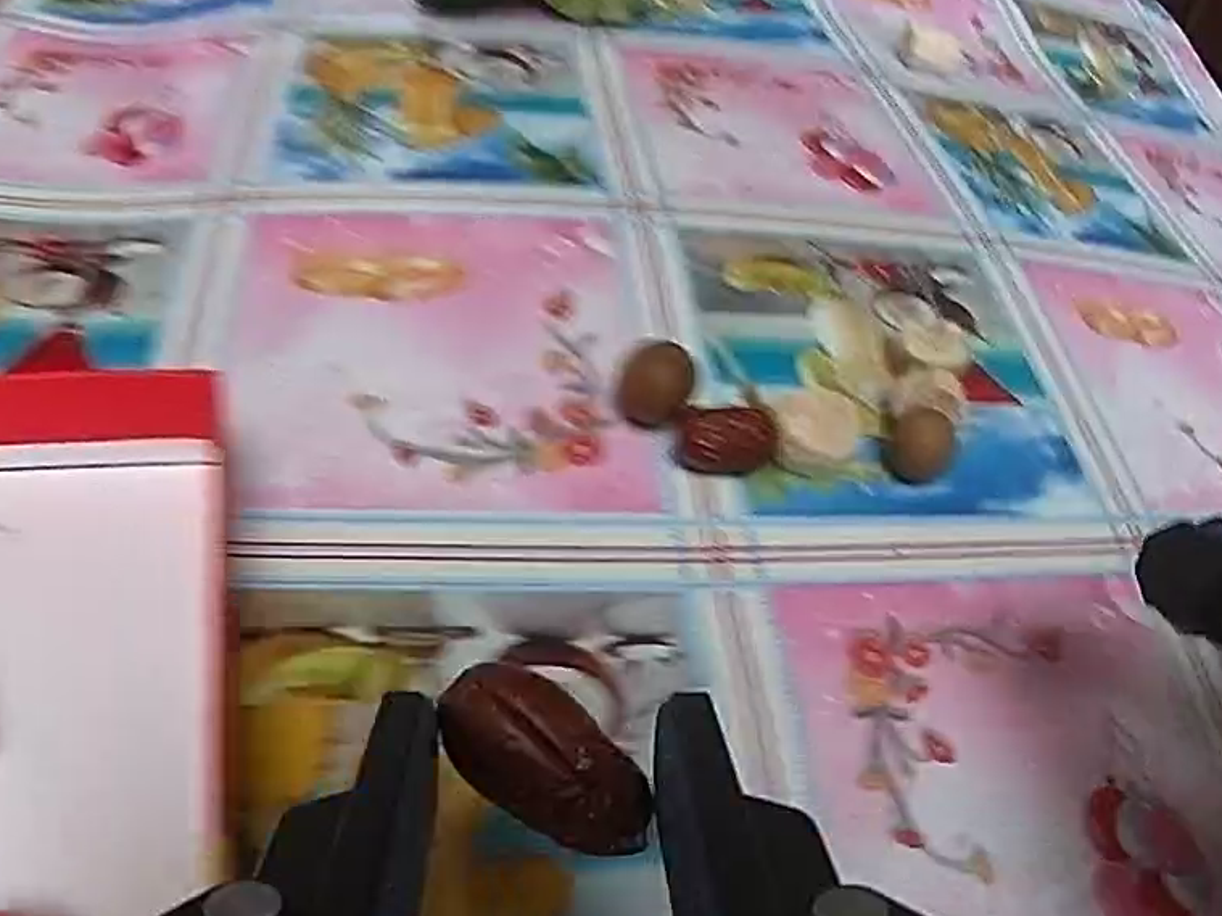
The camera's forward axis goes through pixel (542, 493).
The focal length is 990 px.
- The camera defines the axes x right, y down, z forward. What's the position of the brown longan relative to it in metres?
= (0.031, -0.025, 0.263)
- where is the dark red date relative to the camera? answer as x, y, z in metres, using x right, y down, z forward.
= (0.001, 0.036, 0.121)
